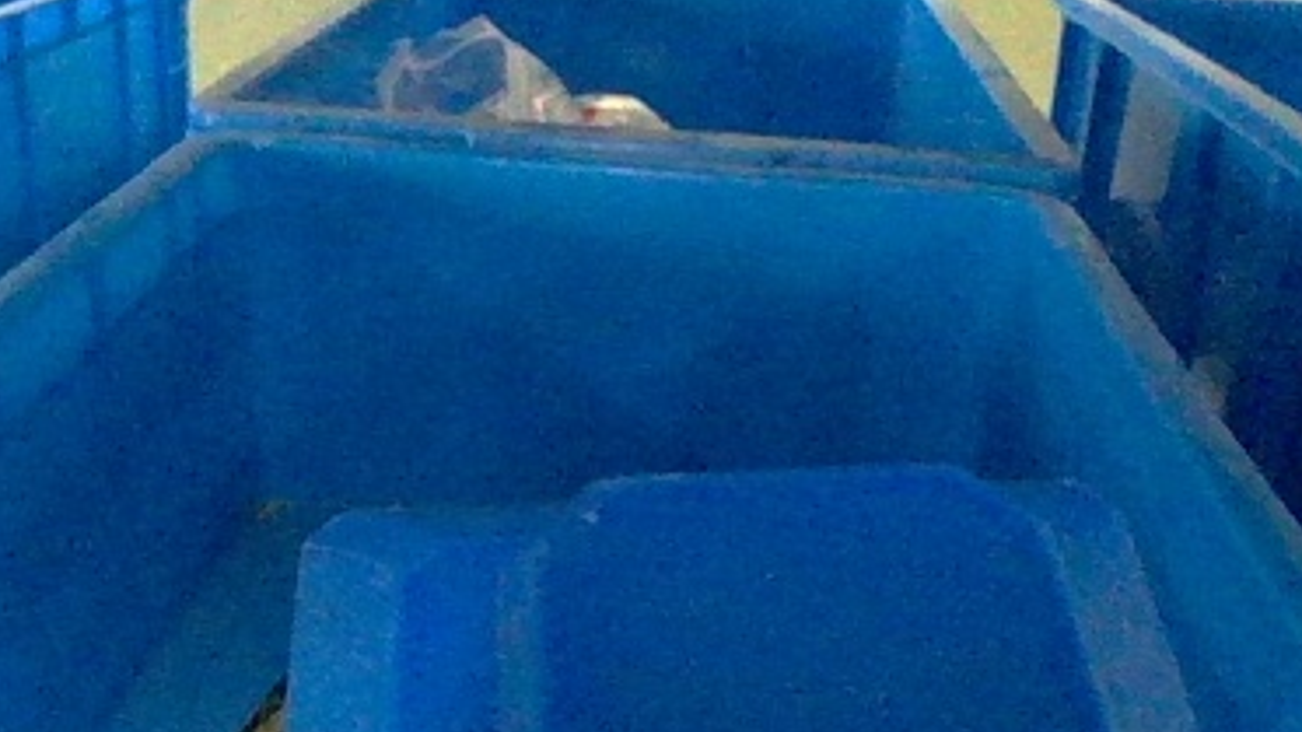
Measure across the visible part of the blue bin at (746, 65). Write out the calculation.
Actual size ~ 33.9 cm
Endpoints: (301, 33), (1016, 85)
Size in the image = sqrt((1016 - 301)**2 + (85 - 33)**2) = 717 px
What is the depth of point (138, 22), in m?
0.895
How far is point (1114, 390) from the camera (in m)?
0.383
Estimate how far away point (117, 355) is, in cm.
43.3
